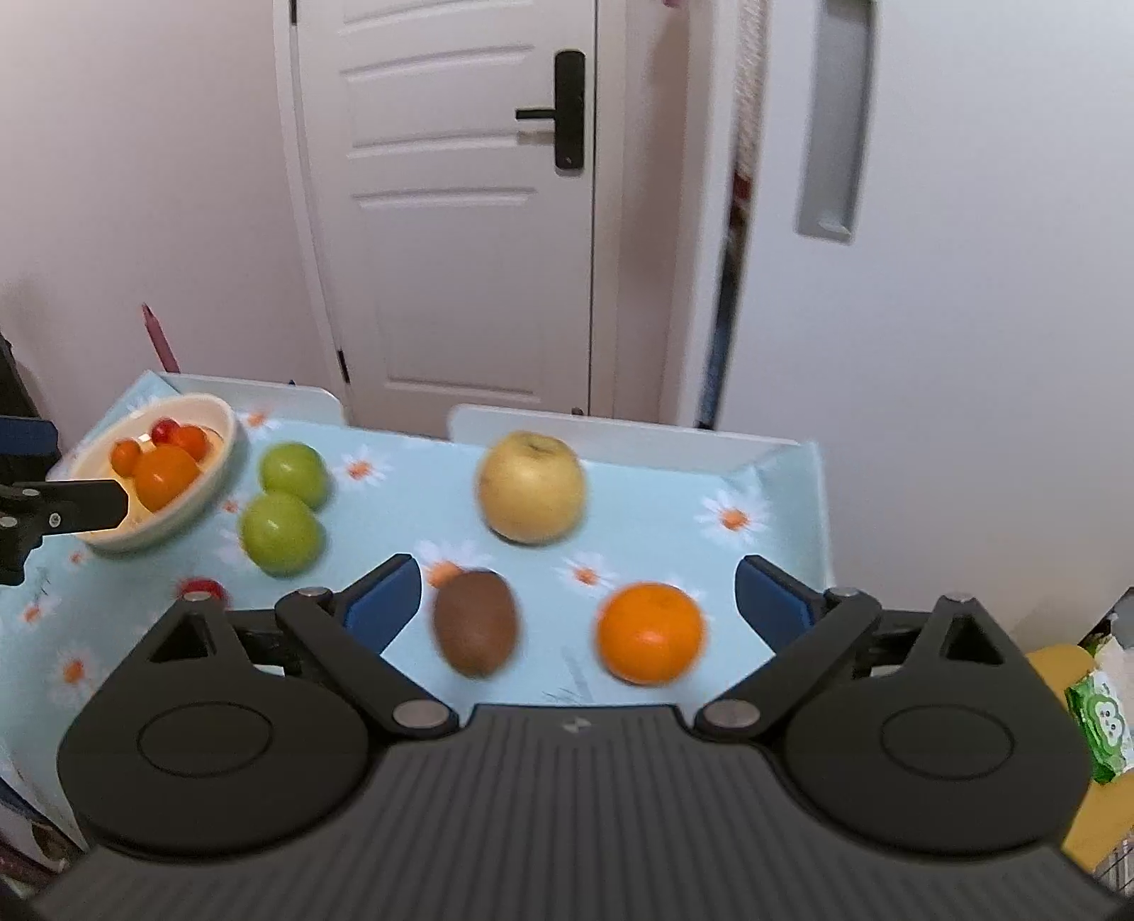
1. will need to grip the yellowish fruit at [529, 481], how wide is it
In cm, please.
around 7.0cm
2. Can you estimate how far the green apple at [281, 535] is from the yellowish fruit at [529, 481]? In cm, please.
around 16.3cm
3. Which is farther out, the bowl at [143, 526] or the big orange at [651, 628]?
the bowl
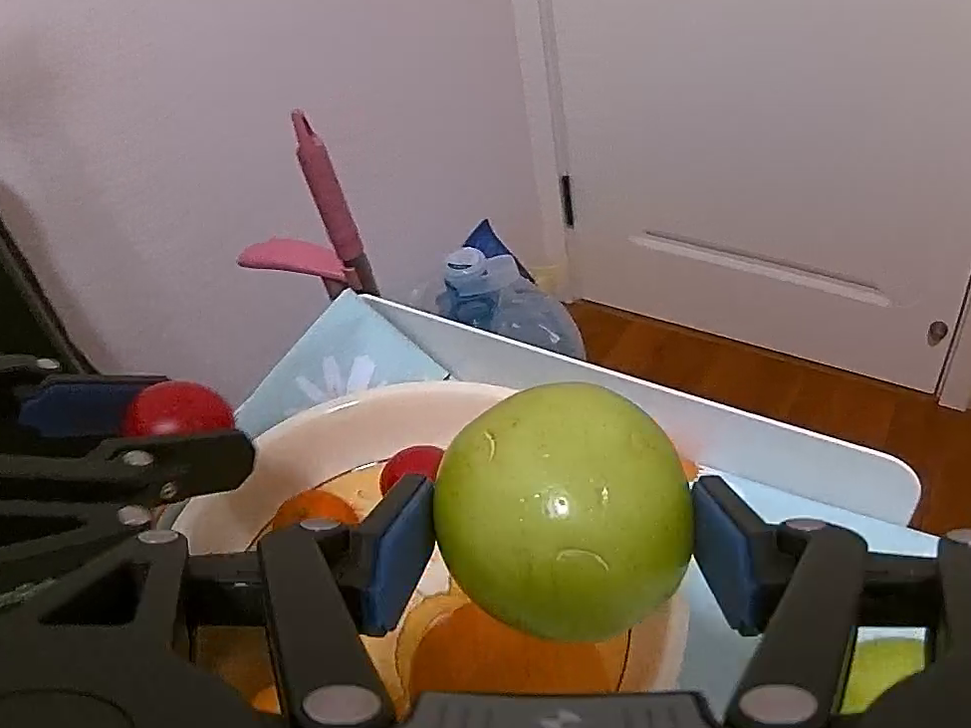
4. will need to grip the green apple at [560, 494], how wide is it
In cm, please.
around 4.5cm
5. Can you estimate how far the green apple at [560, 494] is from the red cherry tomato at [173, 404]? In cm, please.
around 12.5cm
6. Which is farther out, the green apple at [560, 494] or the red cherry tomato at [173, 404]?
the red cherry tomato
